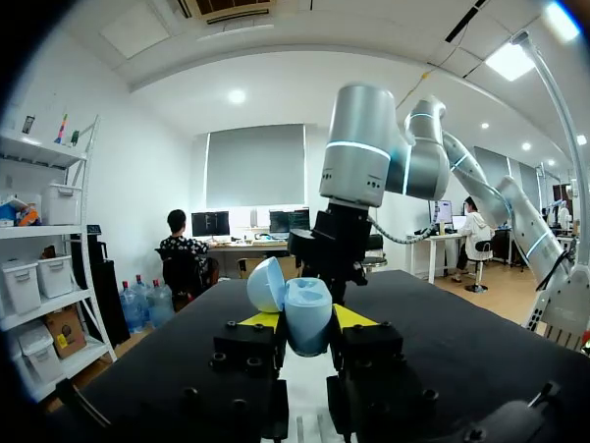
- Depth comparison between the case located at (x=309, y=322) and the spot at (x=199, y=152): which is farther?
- The spot at (x=199, y=152)
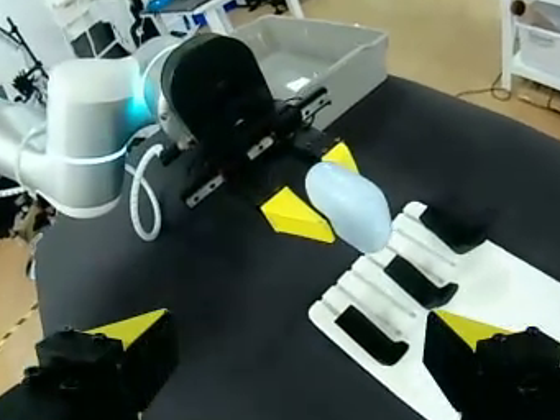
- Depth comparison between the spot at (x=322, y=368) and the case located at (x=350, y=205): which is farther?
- The spot at (x=322, y=368)
